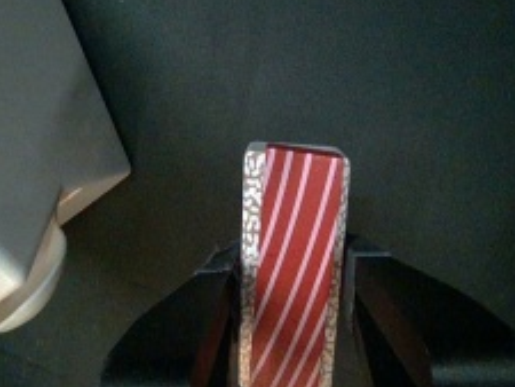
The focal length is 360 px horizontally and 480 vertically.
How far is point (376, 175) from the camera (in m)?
0.198
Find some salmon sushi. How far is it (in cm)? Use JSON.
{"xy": [296, 319], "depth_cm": 12.3}
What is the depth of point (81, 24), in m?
0.196
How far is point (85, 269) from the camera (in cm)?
21.7
